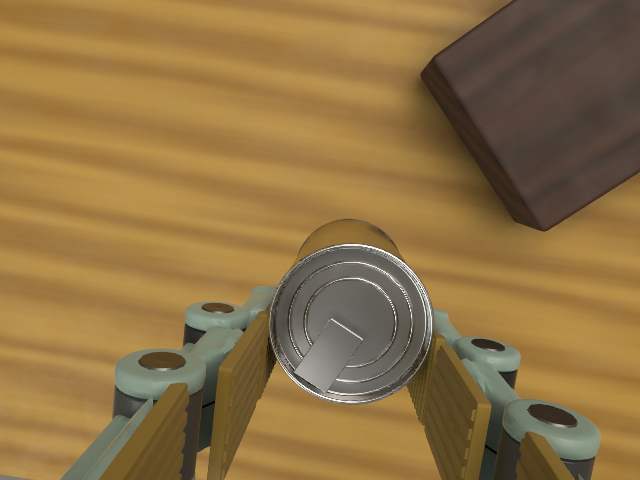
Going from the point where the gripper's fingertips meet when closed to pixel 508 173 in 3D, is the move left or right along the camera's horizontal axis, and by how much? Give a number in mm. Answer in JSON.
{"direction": "right", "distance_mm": 152}

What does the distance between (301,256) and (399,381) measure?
0.058 m

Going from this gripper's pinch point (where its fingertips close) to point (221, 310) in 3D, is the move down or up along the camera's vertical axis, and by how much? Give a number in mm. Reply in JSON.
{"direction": "up", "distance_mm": 20}

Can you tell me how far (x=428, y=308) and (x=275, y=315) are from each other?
0.053 meters

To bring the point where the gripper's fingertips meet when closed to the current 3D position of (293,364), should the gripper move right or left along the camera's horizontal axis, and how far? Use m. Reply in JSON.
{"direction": "left", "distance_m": 0.019}

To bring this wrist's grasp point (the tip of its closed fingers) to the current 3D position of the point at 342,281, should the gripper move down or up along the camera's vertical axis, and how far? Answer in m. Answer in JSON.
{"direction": "up", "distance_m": 0.029}

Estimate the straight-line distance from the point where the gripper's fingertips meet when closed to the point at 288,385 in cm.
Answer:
38.9

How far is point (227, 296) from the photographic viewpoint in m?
0.553

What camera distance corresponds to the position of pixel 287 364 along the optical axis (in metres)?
0.183

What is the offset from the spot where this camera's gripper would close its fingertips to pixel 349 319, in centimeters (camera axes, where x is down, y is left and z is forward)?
(-1.5, -0.1, -1.3)

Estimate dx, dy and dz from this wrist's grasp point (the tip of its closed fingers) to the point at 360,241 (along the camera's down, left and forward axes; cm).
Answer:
(-4.2, -0.5, -0.8)

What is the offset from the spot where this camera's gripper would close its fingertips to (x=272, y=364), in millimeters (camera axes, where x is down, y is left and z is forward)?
(7, 28, 11)

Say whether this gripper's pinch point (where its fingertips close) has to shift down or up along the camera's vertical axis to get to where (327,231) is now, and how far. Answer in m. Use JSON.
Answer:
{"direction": "up", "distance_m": 0.047}

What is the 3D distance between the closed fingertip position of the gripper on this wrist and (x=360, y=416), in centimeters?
40.0

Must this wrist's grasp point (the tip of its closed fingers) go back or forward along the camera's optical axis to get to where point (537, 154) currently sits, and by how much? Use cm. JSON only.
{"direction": "forward", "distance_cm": 24.2}

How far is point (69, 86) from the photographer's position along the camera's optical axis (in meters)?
0.529

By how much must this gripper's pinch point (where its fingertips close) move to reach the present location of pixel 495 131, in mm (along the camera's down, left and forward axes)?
(-135, -139, 241)

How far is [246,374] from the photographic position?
14.5cm

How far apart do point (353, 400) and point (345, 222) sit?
102mm

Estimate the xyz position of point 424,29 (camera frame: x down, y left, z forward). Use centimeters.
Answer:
(-20.5, -10.2, 50.3)
